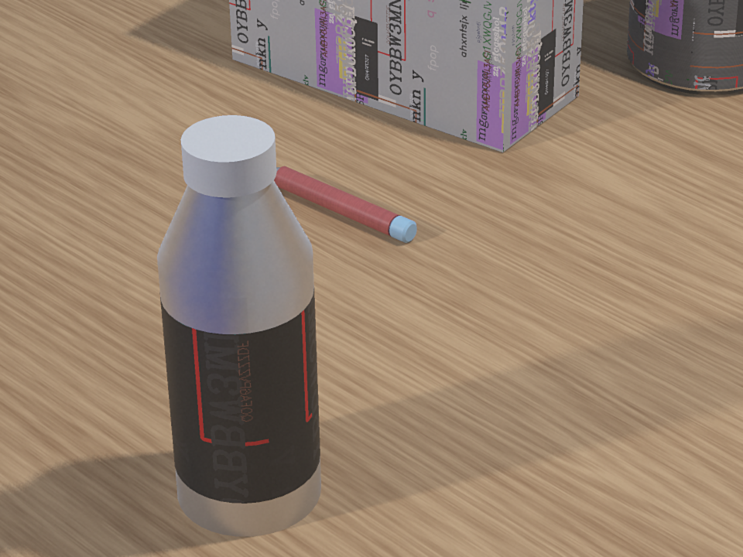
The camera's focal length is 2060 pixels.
Question: Not the length, the width: how wide is the bottle?
Options: 5.1 centimeters | 10.3 centimeters | 2.5 centimeters
Answer: 5.1 centimeters

Question: Find the distance between the bottle and the camera.
Options: 44.0 centimeters | 101.3 centimeters | 66.8 centimeters | 29.0 centimeters
Answer: 66.8 centimeters

Question: Q: distance between the bottle at 240,336 and the pen at 346,204?
Options: 13.0 centimeters | 22.2 centimeters
Answer: 22.2 centimeters

